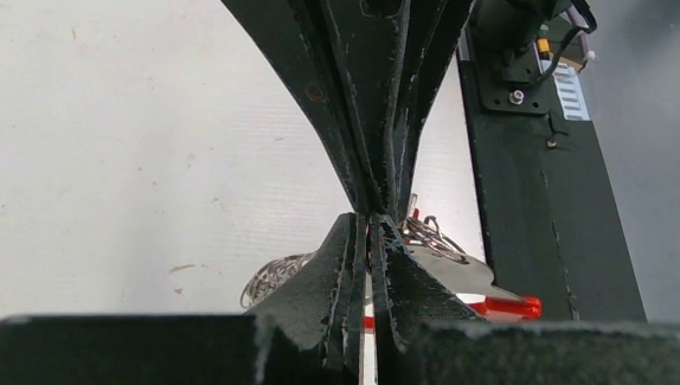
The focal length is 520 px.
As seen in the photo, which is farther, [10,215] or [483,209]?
[483,209]

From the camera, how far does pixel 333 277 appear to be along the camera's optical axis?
9.6 cm

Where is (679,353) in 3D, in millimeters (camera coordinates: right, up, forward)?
(21, -10, 31)

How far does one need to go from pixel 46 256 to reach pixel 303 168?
0.19 m

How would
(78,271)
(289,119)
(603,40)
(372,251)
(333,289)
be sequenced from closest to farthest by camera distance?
(333,289) → (372,251) → (78,271) → (289,119) → (603,40)

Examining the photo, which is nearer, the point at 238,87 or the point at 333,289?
the point at 333,289

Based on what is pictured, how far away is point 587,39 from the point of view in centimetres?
54.0

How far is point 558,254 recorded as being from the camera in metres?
0.43

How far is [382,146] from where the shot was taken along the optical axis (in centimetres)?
13.3

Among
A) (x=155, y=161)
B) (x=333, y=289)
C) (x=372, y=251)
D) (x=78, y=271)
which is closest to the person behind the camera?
(x=333, y=289)

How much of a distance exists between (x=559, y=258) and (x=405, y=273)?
0.37 meters

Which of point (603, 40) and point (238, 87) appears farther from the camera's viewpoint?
point (603, 40)

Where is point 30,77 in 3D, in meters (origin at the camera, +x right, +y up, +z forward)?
(-0.251, 0.094, 0.427)

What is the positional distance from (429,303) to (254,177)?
0.35m

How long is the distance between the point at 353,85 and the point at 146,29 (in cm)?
40.3

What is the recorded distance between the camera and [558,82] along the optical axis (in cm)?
50.5

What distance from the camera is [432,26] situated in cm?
13.6

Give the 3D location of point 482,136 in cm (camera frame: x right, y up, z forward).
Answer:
(13.2, 5.1, 46.4)

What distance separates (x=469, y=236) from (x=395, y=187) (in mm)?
293

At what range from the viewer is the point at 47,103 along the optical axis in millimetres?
420

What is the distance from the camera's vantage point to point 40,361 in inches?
1.33

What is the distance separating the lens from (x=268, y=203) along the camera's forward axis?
1.351 ft

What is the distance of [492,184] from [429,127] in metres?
0.07
